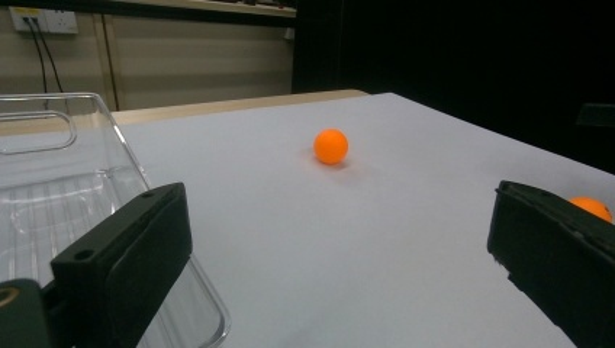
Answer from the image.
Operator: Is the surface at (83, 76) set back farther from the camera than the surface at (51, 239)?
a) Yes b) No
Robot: a) Yes
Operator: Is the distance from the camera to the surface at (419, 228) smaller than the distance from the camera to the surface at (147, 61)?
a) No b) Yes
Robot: b) Yes
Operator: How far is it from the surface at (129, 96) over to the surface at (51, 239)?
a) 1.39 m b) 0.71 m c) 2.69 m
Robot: a) 1.39 m
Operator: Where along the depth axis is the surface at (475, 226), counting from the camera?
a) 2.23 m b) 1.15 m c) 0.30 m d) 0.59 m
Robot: c) 0.30 m
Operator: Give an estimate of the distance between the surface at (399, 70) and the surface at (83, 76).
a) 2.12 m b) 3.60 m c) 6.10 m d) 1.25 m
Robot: d) 1.25 m
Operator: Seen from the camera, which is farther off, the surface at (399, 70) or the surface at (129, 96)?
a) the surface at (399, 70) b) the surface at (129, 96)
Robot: b) the surface at (129, 96)
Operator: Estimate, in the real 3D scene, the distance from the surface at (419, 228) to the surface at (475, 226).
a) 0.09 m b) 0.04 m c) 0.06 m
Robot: c) 0.06 m
